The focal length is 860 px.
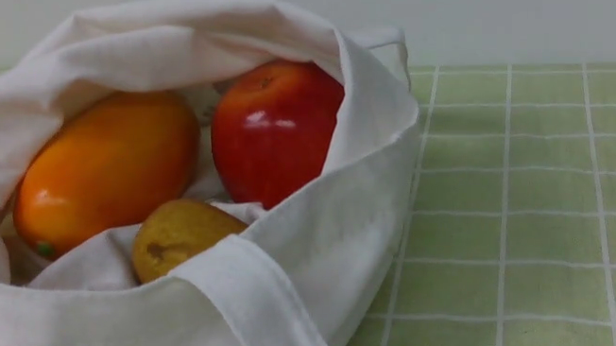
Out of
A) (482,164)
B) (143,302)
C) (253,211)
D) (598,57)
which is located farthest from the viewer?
(598,57)

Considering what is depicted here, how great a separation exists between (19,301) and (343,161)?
119 millimetres

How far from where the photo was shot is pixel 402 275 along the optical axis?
1.276 ft

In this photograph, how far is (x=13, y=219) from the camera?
0.388m

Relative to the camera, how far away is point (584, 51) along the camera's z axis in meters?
0.548

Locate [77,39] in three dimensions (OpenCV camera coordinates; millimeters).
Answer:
(-101, -59, 402)

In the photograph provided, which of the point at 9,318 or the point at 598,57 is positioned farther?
the point at 598,57

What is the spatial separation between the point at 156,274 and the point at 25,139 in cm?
9.0

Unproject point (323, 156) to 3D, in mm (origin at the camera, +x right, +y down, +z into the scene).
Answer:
(7, -8, 393)

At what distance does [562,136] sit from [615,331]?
0.163 metres

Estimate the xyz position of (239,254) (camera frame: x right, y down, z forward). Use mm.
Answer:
(-21, 25, 268)

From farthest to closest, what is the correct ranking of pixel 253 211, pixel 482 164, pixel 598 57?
1. pixel 598 57
2. pixel 482 164
3. pixel 253 211

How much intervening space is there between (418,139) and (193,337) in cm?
11.8

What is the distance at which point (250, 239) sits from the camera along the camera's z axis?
28.4 centimetres

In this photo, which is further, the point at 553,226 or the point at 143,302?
the point at 553,226

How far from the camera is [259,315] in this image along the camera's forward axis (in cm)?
25.7

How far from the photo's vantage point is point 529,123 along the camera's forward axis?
49.4 cm

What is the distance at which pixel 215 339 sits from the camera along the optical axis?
0.284 meters

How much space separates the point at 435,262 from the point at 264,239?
0.428ft

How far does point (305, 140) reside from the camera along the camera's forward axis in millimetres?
392

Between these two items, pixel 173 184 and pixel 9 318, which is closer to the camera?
pixel 9 318

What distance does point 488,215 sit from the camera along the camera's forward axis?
420mm

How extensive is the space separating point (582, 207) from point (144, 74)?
0.218 metres
